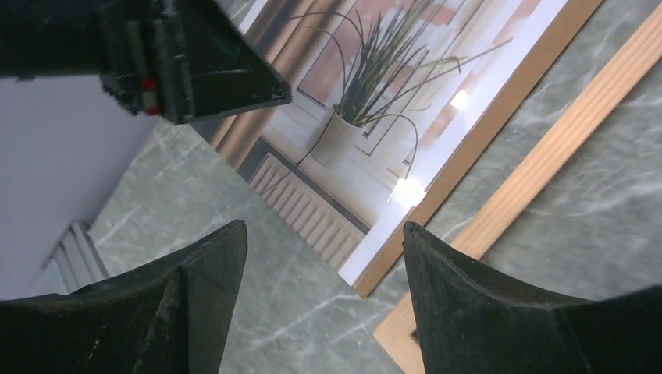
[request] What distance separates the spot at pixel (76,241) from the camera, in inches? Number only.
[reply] 19.0
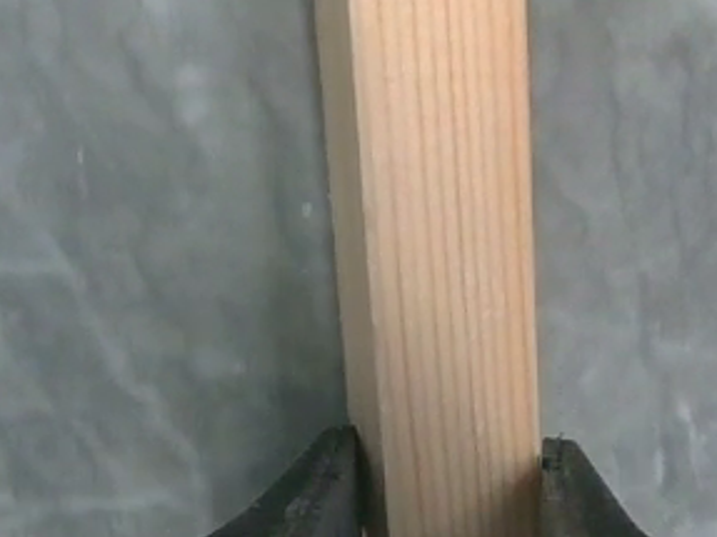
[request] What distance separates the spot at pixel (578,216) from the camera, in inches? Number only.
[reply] 6.1
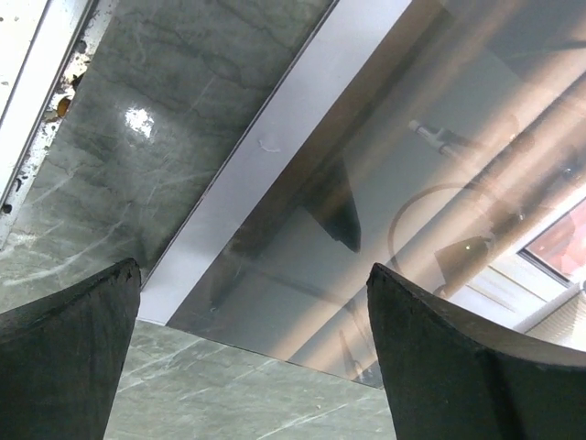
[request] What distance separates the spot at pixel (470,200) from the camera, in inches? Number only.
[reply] 6.1
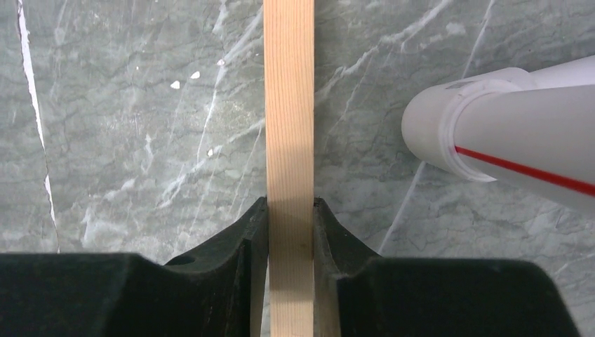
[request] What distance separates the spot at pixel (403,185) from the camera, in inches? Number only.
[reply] 6.0
